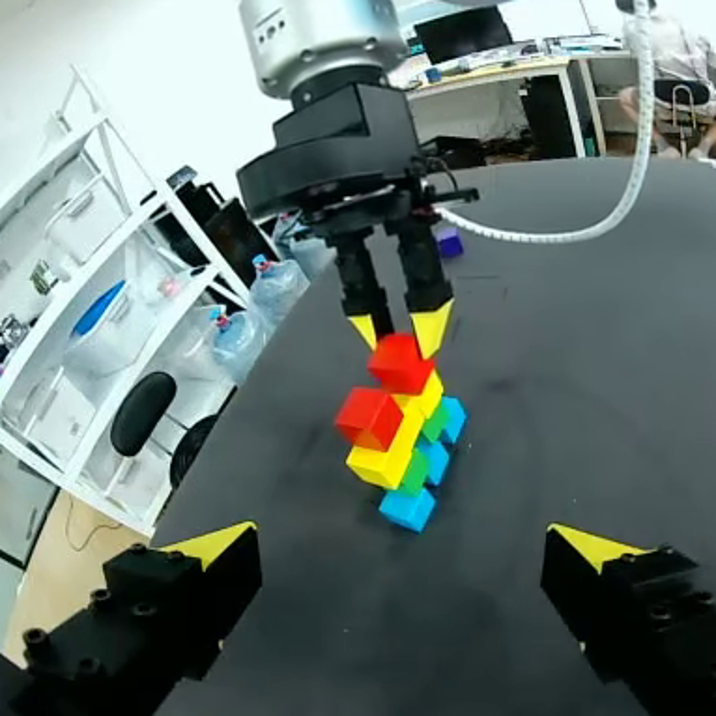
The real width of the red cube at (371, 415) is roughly 3.7cm.
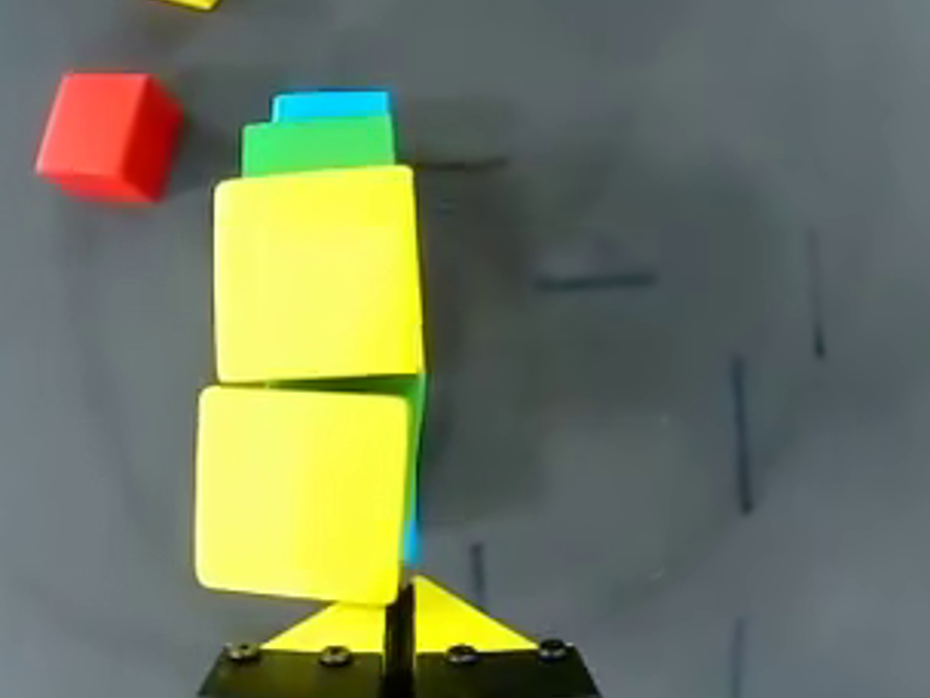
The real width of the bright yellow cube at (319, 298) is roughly 2.9cm.
